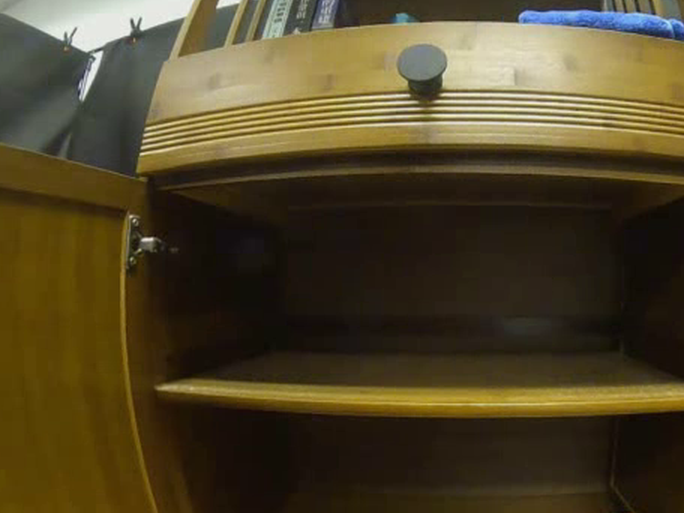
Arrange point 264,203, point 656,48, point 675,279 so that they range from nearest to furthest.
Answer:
point 656,48 < point 675,279 < point 264,203

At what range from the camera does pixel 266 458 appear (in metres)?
0.73

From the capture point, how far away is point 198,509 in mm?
492

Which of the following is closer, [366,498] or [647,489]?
[647,489]

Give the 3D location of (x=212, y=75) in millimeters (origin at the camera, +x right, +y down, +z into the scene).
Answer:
(-142, -206, 446)

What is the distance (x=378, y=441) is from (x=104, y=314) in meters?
0.63

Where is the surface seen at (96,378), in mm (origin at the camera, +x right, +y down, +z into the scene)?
(-227, 108, 380)

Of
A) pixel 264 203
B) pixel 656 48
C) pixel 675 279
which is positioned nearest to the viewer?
pixel 656 48

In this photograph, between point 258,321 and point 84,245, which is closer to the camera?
point 84,245

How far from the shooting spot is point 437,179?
17.56 inches

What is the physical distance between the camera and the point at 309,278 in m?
0.89

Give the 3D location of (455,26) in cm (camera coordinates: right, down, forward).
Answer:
(8.8, -25.3, 40.5)

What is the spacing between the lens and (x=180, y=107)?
0.45m

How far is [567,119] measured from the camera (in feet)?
1.21

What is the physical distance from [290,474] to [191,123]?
72.6 centimetres

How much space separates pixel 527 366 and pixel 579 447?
361 mm

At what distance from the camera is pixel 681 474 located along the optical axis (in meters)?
0.39

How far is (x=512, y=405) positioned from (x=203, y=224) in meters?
0.43

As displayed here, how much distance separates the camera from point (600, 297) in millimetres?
747

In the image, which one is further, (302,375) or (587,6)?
(587,6)

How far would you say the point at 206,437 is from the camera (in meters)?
0.55

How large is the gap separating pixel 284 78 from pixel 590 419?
0.80 meters

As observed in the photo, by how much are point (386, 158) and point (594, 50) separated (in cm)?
23.0
